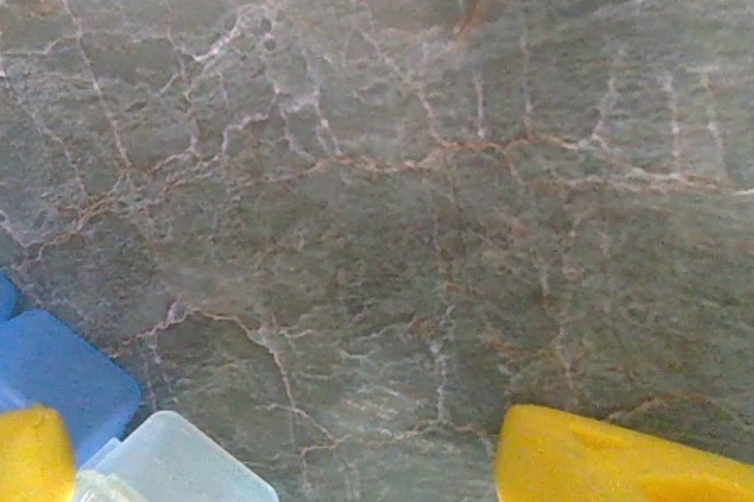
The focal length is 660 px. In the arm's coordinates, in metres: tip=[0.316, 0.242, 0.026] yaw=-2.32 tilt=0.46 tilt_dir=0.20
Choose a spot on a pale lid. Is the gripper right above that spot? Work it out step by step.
Pale lid: at (176, 499)
Going straight down, the gripper lands at: (308, 402)
Offset right in the picture ~ -0.013 m
Offset up in the picture ~ -0.008 m
Picture right, in the arm's axes = (cos(yaw), sin(yaw)) = (cos(-2.32), sin(-2.32)) = (-0.681, -0.732)
Picture up, in the arm's axes = (-sin(yaw), cos(yaw)) = (0.732, -0.681)
Move = offset right * picture right + offset up * picture up = -0.013 * (-0.681, -0.732) + (-0.008) * (0.732, -0.681) = (0.003, 0.015) m
Goal = tip + move = (0.316, 0.242) + (0.003, 0.015) = (0.319, 0.257) m
Distance to move = sqrt(0.003**2 + 0.015**2) = 0.015 m
Lined up (within 0.02 m)? 0.015 < 0.02, so yes
